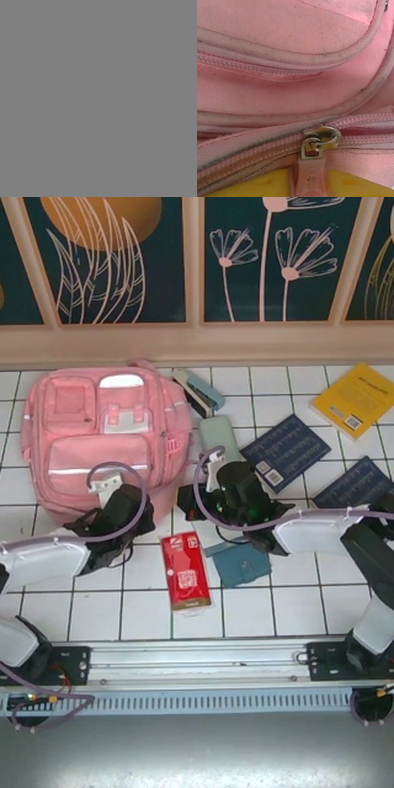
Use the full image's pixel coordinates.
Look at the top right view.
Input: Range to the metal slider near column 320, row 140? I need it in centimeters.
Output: 8.3 cm
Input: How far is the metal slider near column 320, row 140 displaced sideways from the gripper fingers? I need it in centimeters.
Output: right: 0.5 cm
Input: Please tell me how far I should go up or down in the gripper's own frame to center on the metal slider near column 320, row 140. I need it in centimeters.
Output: up: 2.1 cm
